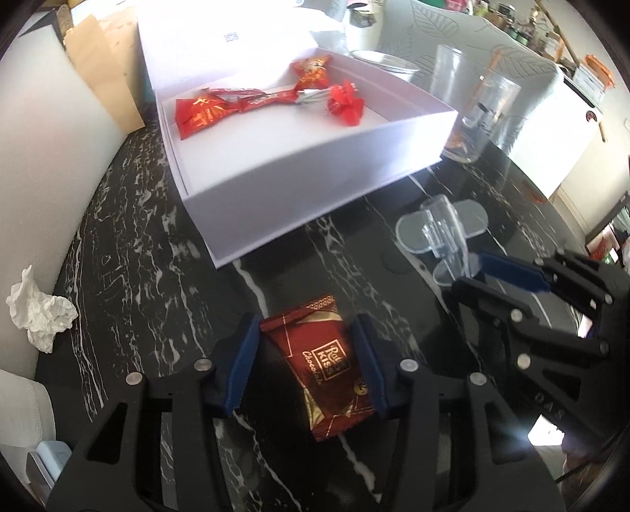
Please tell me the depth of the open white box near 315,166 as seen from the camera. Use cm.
12.3 cm
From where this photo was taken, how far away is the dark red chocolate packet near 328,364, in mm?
107 mm
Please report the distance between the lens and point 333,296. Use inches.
5.3 in
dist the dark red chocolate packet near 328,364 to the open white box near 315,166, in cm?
10.1 cm
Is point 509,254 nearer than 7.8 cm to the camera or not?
no
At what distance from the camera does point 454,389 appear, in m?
0.060 m
